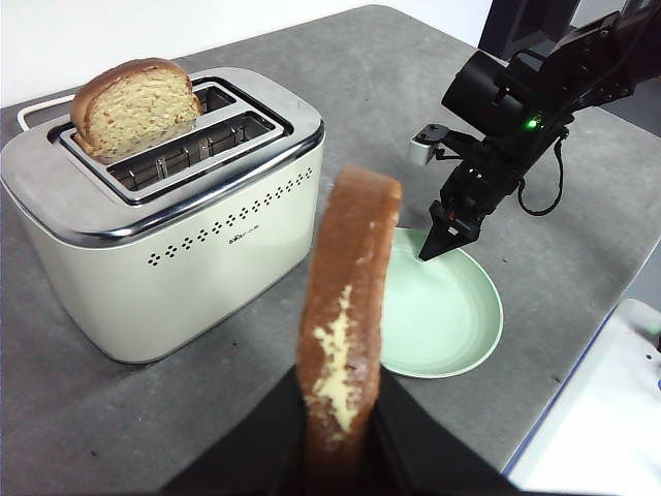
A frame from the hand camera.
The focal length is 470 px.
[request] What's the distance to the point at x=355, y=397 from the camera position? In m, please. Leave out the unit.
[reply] 0.083
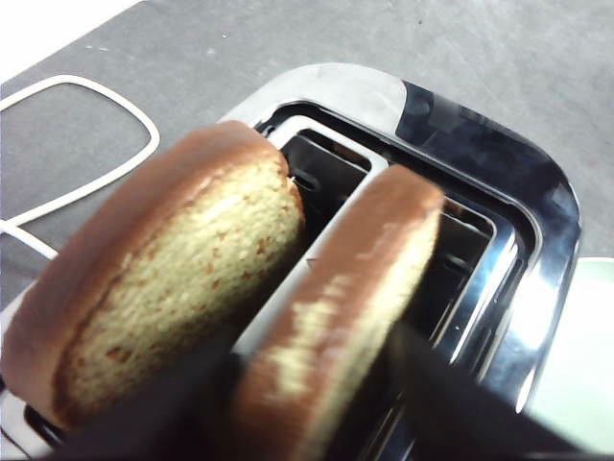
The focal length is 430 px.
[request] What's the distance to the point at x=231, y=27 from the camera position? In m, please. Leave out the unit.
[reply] 0.536
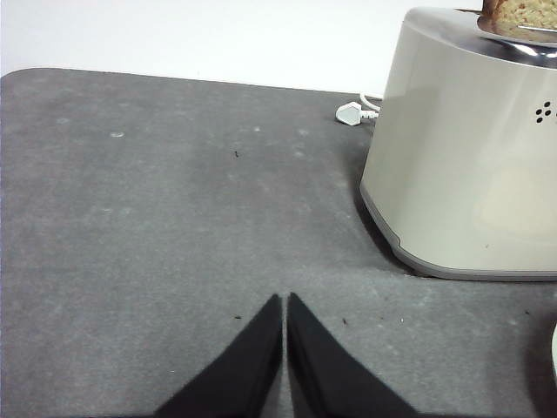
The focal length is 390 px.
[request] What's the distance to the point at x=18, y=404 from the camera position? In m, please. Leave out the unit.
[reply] 0.205
